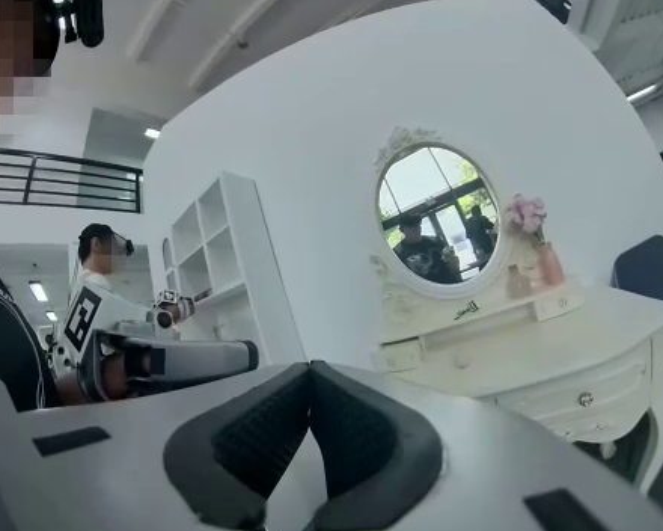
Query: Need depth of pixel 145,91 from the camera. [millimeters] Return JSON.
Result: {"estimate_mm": 2773}
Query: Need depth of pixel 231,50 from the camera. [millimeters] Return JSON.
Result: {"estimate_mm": 3364}
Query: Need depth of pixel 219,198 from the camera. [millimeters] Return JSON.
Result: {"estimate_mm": 1181}
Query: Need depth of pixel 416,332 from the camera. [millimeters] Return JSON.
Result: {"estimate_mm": 785}
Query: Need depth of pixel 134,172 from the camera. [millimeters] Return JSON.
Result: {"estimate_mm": 2589}
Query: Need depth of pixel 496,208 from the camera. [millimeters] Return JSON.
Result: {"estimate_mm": 752}
